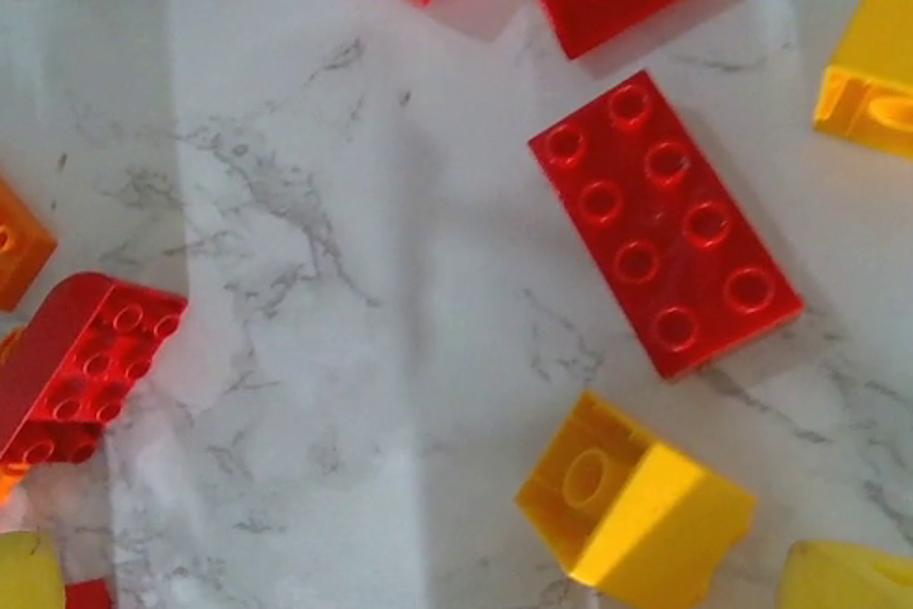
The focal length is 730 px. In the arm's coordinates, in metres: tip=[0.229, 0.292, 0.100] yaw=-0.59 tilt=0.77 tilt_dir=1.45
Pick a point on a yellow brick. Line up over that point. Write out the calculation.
Yellow brick: at (633, 505)
Where the gripper would land: (545, 537)
Offset right in the image: about 0.019 m
Offset up in the image: about 0.007 m
Image right, in the arm's axes = (cos(yaw), sin(yaw)) = (cos(-0.59), sin(-0.59)) = (0.831, -0.556)
Image up, in the arm's axes = (-sin(yaw), cos(yaw)) = (0.556, 0.831)
Move = offset right * image right + offset up * image up = 0.019 * (0.831, -0.556) + 0.007 * (0.556, 0.831) = (0.020, -0.005) m
Goal = tip + move = (0.229, 0.292) + (0.020, -0.005) = (0.249, 0.287) m
Distance to move = sqrt(0.020^2 + (-0.005)^2) = 0.021 m
Lined up already (within 0.02 m)? 0.021 >= 0.02, so no
